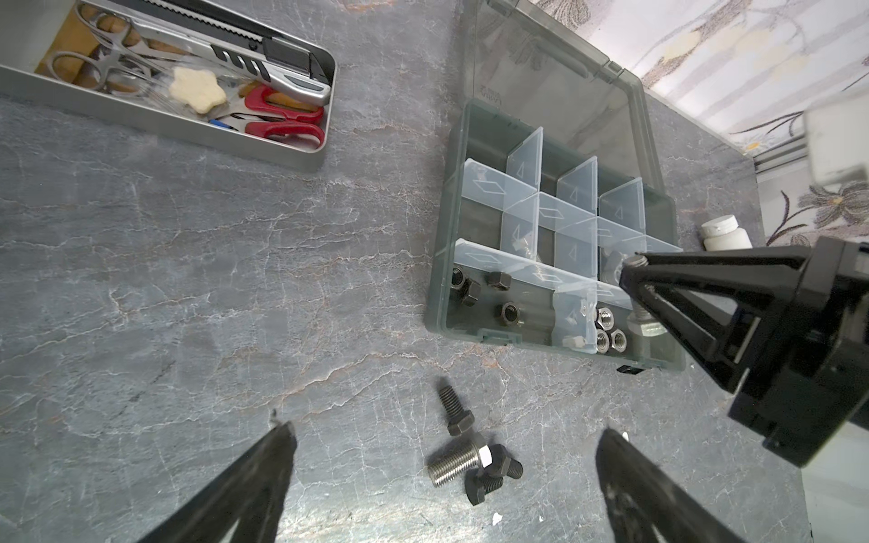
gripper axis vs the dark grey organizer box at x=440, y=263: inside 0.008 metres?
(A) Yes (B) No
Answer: (B)
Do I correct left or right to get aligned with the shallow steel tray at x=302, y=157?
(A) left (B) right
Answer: (A)
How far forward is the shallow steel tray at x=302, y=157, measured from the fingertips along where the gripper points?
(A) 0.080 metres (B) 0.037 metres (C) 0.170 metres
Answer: (C)
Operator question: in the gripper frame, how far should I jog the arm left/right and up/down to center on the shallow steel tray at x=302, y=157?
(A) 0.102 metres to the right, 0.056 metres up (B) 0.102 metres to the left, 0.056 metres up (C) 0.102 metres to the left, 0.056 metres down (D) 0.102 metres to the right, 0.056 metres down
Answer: (B)
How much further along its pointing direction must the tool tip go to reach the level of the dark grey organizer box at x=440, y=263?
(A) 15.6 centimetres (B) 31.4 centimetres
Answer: (A)
